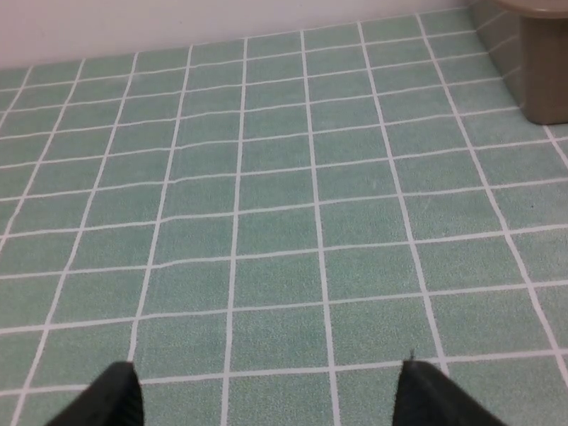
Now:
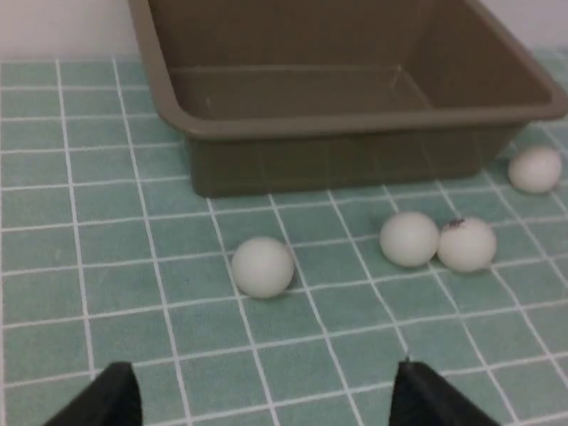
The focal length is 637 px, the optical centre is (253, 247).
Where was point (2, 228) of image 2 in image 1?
[316, 165]
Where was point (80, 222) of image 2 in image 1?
[395, 156]
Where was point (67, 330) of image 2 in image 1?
[392, 254]
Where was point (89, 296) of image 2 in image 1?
[413, 222]
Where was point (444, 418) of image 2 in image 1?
on the gripper
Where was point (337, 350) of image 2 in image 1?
out of view
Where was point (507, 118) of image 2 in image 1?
out of view
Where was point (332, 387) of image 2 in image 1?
out of view
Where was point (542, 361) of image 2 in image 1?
out of view
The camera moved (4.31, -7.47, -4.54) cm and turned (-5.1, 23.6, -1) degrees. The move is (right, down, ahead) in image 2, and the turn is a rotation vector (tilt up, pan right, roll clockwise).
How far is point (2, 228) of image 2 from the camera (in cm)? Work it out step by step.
Match in image 1: (316, 165)
Lens distortion: small
With the camera's turn undone = (316, 165) rotated by (5.1, -23.6, 1) degrees = (47, 99)
Shift in y = 99 - 228 = -129 px
Pixels from centre = 99 - 247 = -148 px
Depth = (focal length · move down - pixels from centre · move ahead) / shift = (637 · (-7.47) - (-148) · (-4.54)) / (-129) = (-4758.39 - 671.92) / (-129) = -5430.31 / (-129) = 42.1 cm
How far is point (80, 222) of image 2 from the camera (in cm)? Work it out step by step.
Match in image 1: (395, 156)
Lens distortion: small
With the camera's turn undone = (395, 156) rotated by (5.1, -23.6, 1) degrees = (131, 97)
Shift in y = 97 - 222 = -125 px
Pixels from centre = 97 - 247 = -150 px
Depth = (focal length · move down - pixels from centre · move ahead) / shift = (637 · (-7.47) - (-150) · (-4.54)) / (-125) = (-4758.39 - 681) / (-125) = -5439.39 / (-125) = 43.5 cm
